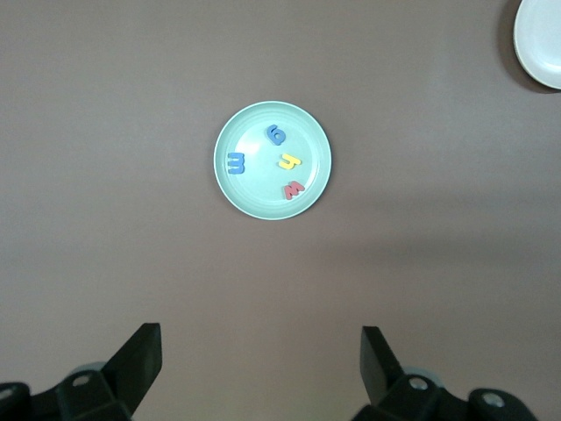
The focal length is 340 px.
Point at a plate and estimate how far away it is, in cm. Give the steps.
Position in the image: (272, 151)
Endpoints: (272, 101), (272, 219)
Apparent span = 219 − 101 = 118 px
Actual span ≈ 20.0 cm
Depth = focal length × actual span / apparent span = 340 × 20.0 / 118 = 57.6 cm
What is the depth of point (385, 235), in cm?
62.0
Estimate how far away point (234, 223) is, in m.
0.617
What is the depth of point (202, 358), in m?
0.658
